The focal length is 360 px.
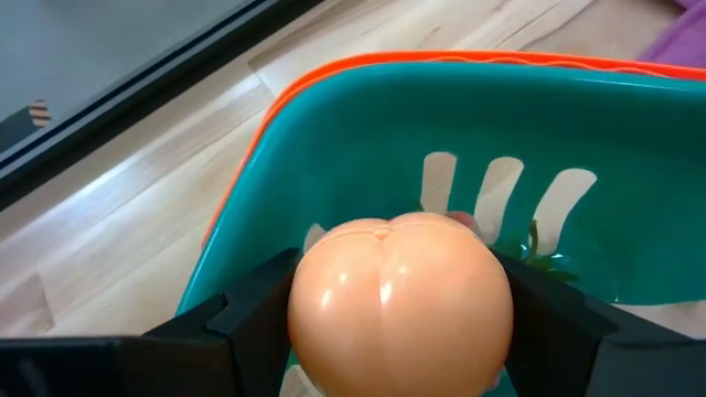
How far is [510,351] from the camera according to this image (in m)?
0.086

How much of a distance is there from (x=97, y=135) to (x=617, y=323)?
289mm

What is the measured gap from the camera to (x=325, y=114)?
112 mm

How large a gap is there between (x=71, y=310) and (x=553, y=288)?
242 mm

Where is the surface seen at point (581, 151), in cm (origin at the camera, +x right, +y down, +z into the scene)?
(7.3, -1.6, 11.5)

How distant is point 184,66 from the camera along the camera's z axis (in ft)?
0.789

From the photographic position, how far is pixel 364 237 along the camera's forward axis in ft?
0.270

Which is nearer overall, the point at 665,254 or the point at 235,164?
the point at 665,254

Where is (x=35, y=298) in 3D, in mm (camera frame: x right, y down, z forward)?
(-187, 56, 206)

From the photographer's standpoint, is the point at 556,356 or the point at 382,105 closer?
the point at 556,356

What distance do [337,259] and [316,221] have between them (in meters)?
0.045

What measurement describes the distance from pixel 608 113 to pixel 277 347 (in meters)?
0.112

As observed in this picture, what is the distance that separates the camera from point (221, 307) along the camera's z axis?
0.226 ft

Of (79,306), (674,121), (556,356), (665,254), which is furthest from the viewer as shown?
(79,306)

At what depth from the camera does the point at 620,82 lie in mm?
98

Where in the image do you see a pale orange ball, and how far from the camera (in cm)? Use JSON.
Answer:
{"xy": [398, 303], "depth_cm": 6.9}

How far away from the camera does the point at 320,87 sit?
0.110m

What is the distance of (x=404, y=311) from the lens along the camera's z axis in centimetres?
6.9
